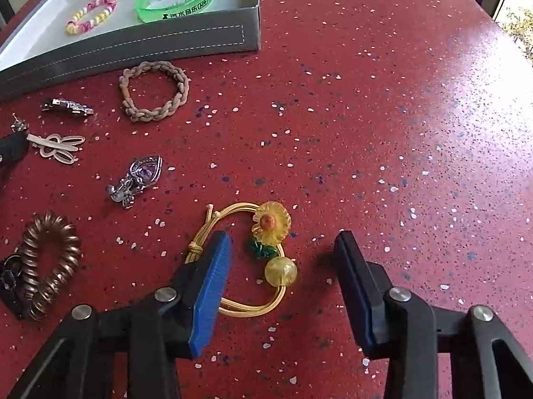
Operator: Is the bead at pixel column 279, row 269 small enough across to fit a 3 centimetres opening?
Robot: Yep.
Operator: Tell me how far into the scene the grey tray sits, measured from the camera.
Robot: About 17.1 centimetres.
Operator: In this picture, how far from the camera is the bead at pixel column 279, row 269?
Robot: About 11.2 centimetres.
